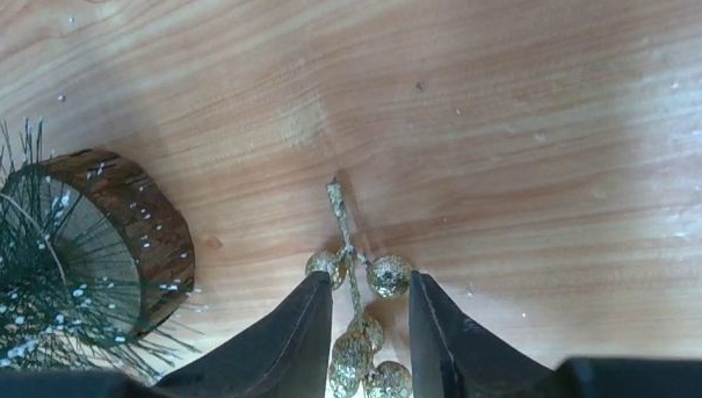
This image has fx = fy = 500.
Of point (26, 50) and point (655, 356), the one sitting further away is point (26, 50).
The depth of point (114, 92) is 7.4 inches.
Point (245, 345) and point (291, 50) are 3.6 inches apart.
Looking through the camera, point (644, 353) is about 5.1 inches away.
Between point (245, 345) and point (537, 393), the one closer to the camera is point (537, 393).
